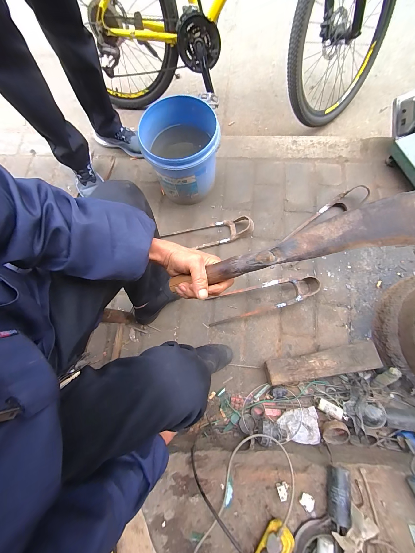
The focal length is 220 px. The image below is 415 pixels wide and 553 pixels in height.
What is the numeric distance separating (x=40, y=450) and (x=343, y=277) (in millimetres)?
960

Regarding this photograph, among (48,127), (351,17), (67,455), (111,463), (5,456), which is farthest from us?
(351,17)

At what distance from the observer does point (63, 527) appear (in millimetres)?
258

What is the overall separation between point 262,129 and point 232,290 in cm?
99.8

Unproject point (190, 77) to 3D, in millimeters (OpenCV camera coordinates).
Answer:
(-106, -1216, 1364)

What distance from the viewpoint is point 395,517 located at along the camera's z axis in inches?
22.17

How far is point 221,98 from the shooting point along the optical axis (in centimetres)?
131.0

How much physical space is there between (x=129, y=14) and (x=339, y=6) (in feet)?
2.952

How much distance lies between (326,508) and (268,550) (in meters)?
0.173

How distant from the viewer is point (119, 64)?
45.58 inches

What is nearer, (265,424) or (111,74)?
(265,424)

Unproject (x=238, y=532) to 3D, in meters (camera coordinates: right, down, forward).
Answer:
(0.077, 0.637, 0.555)

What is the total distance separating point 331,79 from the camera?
3.719 feet

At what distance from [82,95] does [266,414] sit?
131.6 centimetres

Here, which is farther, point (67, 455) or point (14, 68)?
point (14, 68)

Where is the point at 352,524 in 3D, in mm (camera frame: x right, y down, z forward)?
(335, 572, 515)

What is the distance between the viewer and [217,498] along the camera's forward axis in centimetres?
57.9

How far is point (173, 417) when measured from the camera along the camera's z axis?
30.8 cm

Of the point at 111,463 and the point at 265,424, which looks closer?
the point at 111,463

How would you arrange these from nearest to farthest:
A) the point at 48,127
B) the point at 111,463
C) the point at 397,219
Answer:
the point at 397,219, the point at 111,463, the point at 48,127

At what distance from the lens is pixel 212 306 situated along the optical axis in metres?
0.845

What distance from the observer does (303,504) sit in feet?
1.860

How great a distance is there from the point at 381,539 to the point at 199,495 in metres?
0.455
